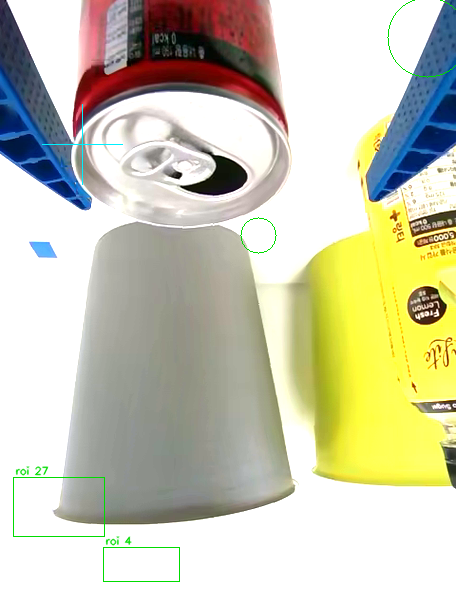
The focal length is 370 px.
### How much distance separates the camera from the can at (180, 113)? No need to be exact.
The camera is 75 mm from the can at (180, 113).

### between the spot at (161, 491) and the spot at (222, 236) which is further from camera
The spot at (222, 236), I'd say.

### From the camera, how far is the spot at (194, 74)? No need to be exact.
Somewhere near 69 mm.

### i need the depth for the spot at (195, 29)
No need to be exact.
I'd estimate 72 mm.

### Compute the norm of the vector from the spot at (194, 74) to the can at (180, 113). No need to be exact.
Somewhere around 8 mm.

